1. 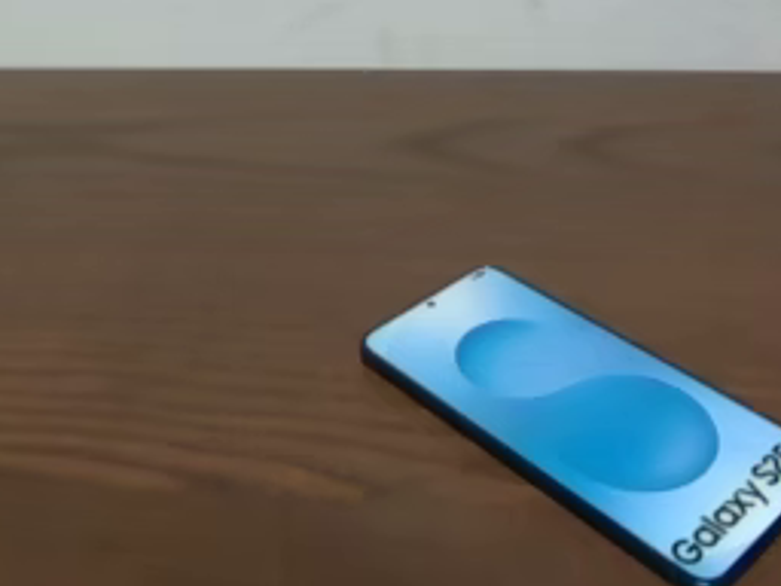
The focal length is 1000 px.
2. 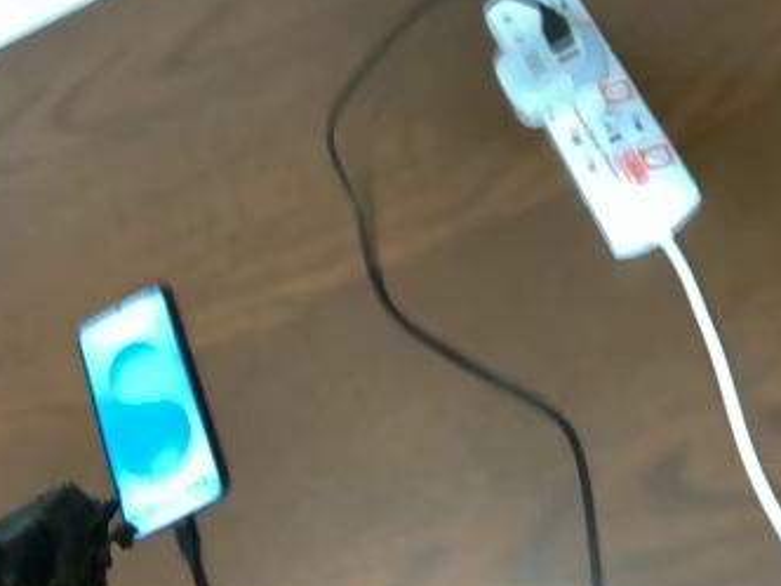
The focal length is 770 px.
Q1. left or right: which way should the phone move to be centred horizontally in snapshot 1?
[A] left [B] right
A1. [A] left

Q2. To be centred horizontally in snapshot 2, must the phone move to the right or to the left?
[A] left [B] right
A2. [B] right

